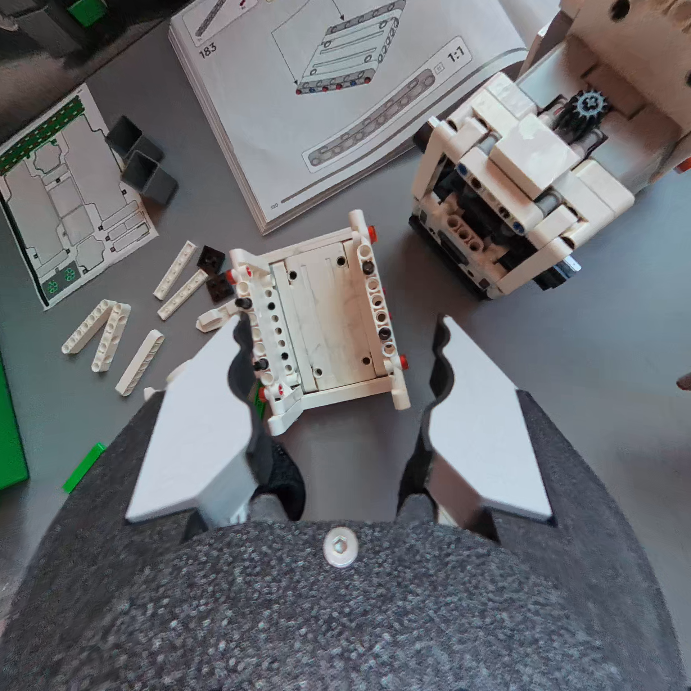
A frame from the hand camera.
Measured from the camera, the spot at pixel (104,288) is 8.9 in away.
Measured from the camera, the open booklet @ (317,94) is 7.7 in away.
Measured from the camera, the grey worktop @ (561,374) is 6.7 in away.
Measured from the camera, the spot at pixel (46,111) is 9.4 in away.
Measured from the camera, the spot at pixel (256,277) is 6.2 in away.
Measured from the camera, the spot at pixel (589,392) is 6.6 in away.
